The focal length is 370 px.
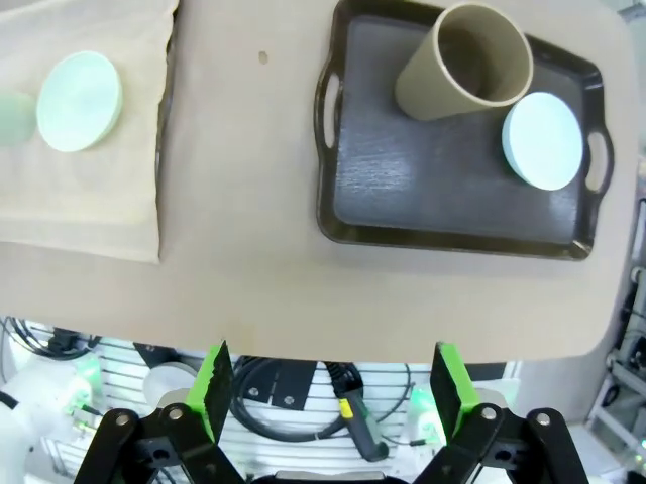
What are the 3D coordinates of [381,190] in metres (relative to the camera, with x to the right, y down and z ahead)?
(0.064, -0.067, 0.406)

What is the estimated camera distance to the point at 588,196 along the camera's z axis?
0.422 m

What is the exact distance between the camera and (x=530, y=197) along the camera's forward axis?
42.1 centimetres

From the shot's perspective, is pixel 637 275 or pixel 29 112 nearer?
pixel 29 112

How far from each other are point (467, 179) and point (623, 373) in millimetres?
2011

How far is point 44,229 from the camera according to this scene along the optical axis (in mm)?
386

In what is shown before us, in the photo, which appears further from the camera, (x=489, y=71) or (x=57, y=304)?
(x=57, y=304)

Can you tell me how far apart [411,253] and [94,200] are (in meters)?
0.383

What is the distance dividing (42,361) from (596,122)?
1.000m

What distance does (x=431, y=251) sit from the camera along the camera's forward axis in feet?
1.410

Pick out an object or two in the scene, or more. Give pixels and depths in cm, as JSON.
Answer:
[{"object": "brown tumbler", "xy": [467, 64], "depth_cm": 31.5}]

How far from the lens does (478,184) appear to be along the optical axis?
0.412m

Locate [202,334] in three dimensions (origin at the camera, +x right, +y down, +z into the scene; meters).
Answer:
(-0.150, 0.105, 0.430)

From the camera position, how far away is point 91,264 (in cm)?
40.2

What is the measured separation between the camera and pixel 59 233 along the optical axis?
38.9 centimetres

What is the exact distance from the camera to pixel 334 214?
0.406 metres

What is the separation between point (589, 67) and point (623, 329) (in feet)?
6.244

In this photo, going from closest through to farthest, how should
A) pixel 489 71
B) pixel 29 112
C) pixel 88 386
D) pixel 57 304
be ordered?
pixel 489 71
pixel 29 112
pixel 57 304
pixel 88 386
